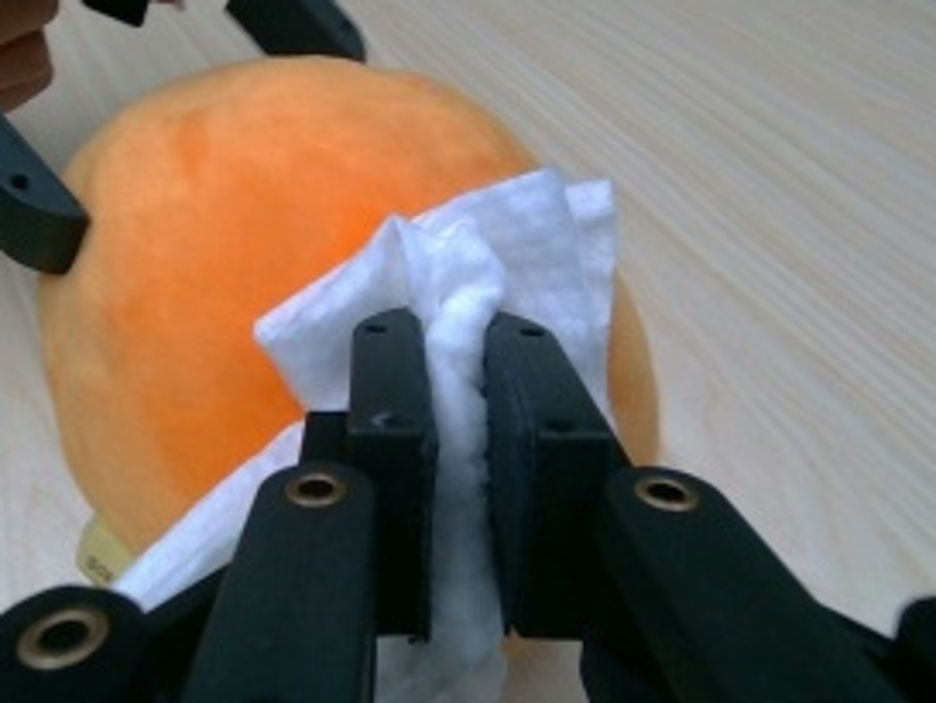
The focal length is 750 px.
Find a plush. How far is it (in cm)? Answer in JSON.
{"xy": [245, 173], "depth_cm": 12.5}
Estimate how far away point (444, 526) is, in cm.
8.7
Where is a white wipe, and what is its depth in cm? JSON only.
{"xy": [509, 252], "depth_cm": 12.3}
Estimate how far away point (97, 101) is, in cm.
32.1
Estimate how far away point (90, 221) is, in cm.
13.6
